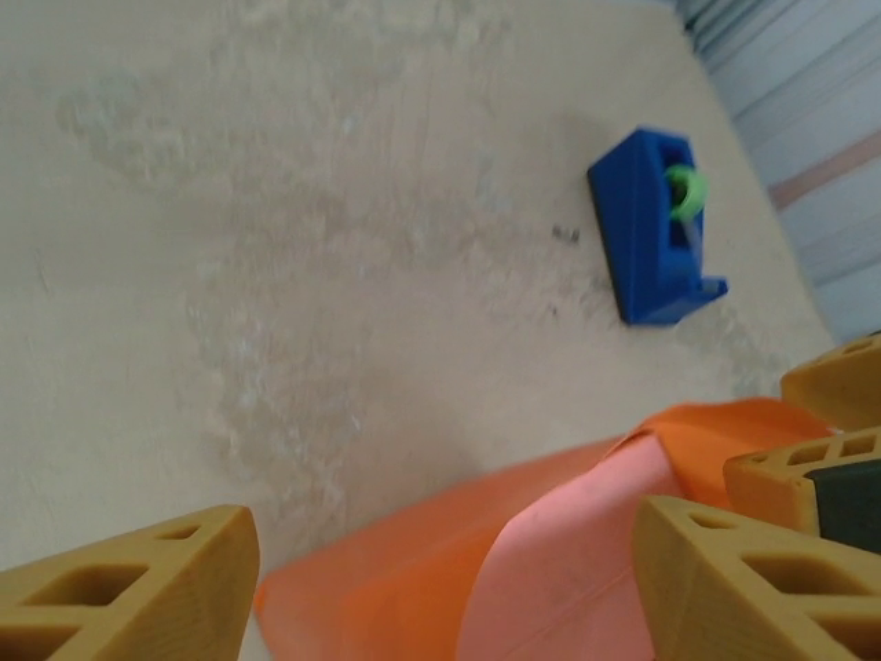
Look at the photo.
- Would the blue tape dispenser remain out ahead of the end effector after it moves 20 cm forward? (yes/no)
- Yes.
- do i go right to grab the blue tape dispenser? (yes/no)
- Yes.
